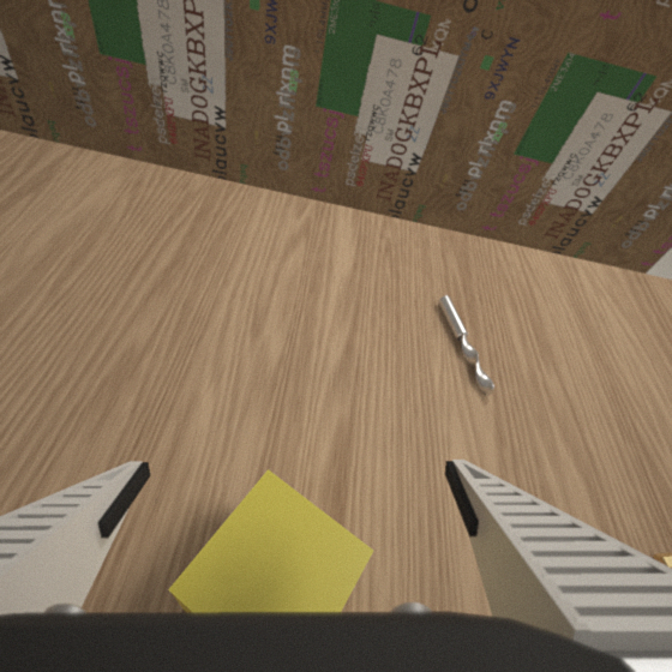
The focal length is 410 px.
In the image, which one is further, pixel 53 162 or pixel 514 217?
pixel 514 217

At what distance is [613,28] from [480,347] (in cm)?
39.4

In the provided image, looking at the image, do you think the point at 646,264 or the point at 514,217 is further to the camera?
the point at 646,264

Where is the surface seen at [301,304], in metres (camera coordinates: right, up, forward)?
(-0.024, 0.022, 0.288)

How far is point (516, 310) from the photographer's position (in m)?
0.329

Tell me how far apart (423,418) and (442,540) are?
68 millimetres

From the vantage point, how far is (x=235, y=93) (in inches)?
19.64

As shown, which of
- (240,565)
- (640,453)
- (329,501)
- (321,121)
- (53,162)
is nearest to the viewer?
(240,565)

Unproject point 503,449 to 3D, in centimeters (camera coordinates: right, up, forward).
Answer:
(10.0, -6.8, 24.3)

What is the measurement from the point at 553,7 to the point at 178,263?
1.485 ft

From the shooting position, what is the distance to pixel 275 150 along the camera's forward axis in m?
0.549

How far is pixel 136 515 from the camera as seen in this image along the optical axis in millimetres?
184

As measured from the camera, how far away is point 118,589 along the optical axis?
0.544 feet

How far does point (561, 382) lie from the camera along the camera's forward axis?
0.943 ft

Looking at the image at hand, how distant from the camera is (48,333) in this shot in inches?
9.24

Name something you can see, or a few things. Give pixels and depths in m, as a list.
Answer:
- block (274, 558): 0.140 m

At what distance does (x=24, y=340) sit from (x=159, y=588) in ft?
0.514

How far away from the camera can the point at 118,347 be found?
0.237m
